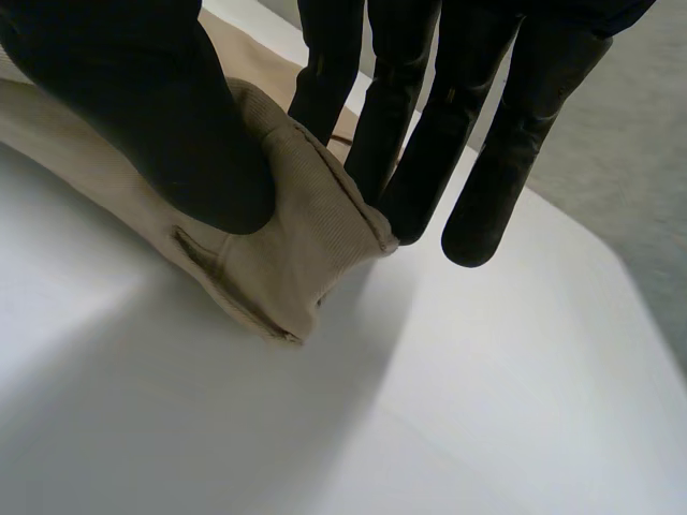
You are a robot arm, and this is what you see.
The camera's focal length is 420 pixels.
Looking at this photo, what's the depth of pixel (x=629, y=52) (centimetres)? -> approximately 52.7 centimetres
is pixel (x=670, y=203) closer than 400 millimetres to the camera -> no
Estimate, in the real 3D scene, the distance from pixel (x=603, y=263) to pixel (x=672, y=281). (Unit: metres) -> approximately 0.170 metres
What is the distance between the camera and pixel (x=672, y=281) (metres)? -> approximately 0.626 metres
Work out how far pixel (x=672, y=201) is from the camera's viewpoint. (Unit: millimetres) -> approximately 582 millimetres
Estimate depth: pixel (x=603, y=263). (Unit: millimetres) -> approximately 552 millimetres
